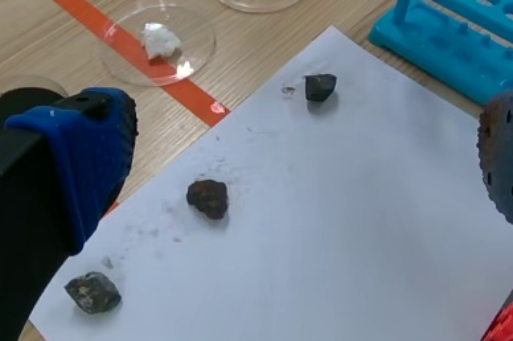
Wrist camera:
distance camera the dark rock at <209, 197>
31.9 cm

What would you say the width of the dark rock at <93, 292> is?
2.1 cm

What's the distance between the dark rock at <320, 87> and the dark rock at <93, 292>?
19.8 cm

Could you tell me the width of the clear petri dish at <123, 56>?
9.1 cm

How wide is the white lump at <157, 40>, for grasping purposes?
3.0 cm

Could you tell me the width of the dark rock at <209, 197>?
2.5 cm

